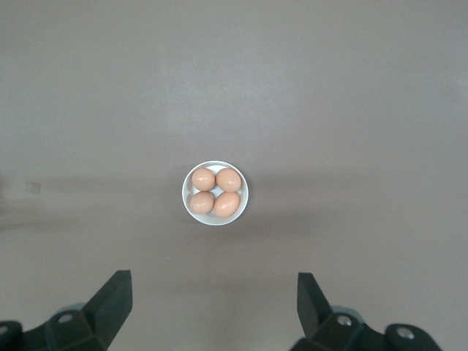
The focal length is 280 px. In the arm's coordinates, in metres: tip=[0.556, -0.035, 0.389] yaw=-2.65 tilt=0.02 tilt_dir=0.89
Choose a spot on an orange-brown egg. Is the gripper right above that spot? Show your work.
Orange-brown egg: pixel (202, 201)
Where the gripper would land: (231, 186)
Offset right in the picture ≈ -0.054 m
Offset up in the picture ≈ -0.027 m
Picture right, in the arm's axes = (cos(yaw), sin(yaw)) = (cos(-2.65), sin(-2.65)) = (-0.882, -0.472)
Picture up, in the arm's axes = (-sin(yaw), cos(yaw)) = (0.472, -0.882)
Move = offset right × picture right + offset up × picture up = -0.054 × (-0.882, -0.472) + (-0.027) × (0.472, -0.882) = (0.035, 0.049) m
New position = tip + move = (0.556, -0.035) + (0.035, 0.049) = (0.591, 0.014) m
Length of the move = √(0.035² + 0.049²) = 0.060 m
Lined up (within 0.02 m)? 0.060 ≥ 0.02, so no
